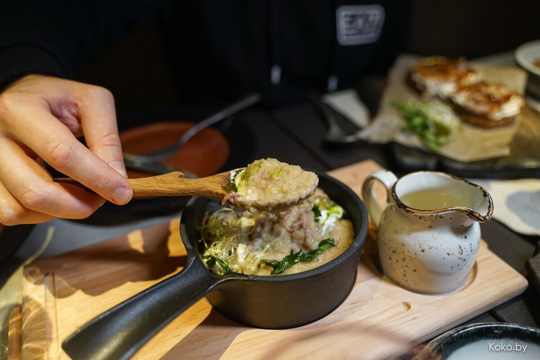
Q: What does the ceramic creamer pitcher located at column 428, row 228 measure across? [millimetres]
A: Around 84 mm, I'd say.
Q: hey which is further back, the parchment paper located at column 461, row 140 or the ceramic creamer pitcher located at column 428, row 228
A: Farther: the parchment paper
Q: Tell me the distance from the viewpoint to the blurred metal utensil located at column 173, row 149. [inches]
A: Roughly 20.3 in.
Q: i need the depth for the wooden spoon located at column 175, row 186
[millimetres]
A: The depth is 342 mm.
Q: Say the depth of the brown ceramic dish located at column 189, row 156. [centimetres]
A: Somewhere near 51.6 cm.
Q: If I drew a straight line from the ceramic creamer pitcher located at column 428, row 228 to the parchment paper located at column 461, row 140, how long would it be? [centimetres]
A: Roughly 24.8 cm in a straight line.
